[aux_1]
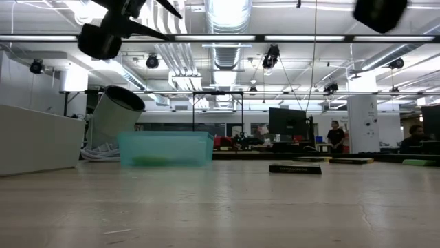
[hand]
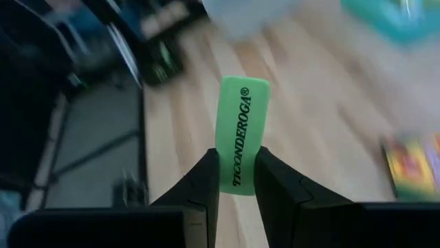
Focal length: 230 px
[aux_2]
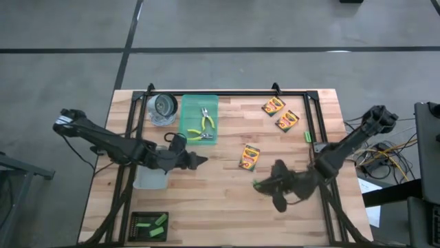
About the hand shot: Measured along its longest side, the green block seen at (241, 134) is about fifty-two millimetres.
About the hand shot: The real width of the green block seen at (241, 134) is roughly twenty-one millimetres.
